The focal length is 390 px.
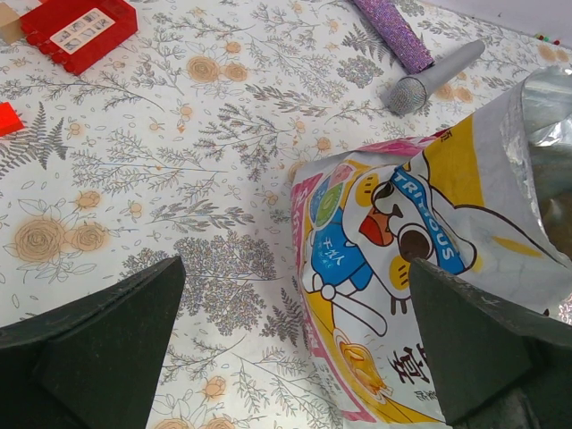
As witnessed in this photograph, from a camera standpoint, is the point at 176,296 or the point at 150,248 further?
the point at 150,248

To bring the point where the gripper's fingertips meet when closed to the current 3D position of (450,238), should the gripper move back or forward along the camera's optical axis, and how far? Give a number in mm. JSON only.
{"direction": "forward", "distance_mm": 60}

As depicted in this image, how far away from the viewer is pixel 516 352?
0.074 meters

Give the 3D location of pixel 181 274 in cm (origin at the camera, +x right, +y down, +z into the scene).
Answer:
(-4.0, 2.3, 15.0)

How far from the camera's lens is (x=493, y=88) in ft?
2.028

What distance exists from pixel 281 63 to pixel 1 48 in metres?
0.314

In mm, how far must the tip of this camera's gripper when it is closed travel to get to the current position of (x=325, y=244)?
134

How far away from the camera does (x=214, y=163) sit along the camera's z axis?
439mm

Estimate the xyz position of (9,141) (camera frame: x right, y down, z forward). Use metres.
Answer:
(-0.273, -0.072, 0.388)

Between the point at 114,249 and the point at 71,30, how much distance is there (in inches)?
10.41

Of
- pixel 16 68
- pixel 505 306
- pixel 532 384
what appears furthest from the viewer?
pixel 16 68

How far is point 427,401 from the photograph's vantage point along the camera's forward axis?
0.242 meters

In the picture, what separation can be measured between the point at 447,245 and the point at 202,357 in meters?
0.257

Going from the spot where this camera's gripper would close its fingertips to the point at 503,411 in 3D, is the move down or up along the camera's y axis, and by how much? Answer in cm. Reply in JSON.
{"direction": "down", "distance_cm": 2.1}

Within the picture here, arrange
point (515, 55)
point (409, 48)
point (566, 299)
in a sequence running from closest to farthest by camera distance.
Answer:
point (566, 299), point (409, 48), point (515, 55)

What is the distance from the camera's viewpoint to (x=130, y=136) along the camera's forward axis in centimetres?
42.3

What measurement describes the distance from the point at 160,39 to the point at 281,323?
369 mm

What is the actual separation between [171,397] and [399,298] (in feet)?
0.763

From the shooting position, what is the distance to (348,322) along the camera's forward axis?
0.280m

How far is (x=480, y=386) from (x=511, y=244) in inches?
3.83

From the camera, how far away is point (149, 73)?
1.497 feet

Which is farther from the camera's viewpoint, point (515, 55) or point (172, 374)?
point (515, 55)

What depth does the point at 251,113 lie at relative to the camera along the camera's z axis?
0.475 meters

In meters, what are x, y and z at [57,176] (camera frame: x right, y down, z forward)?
(-0.227, -0.038, 0.388)

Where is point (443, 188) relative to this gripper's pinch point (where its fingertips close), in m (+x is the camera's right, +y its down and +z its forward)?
(0.078, -0.034, 0.045)

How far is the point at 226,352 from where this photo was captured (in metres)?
0.373
